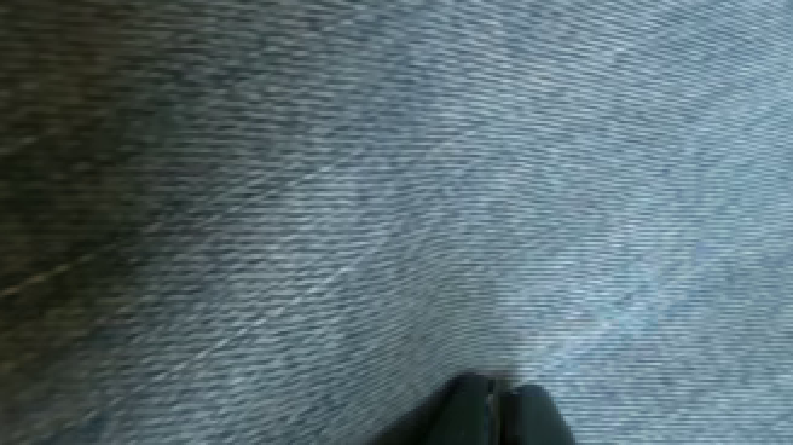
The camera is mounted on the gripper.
What's the distance between the gripper's fingertips and the denim near x=646, y=66?
Answer:
6.3 centimeters.
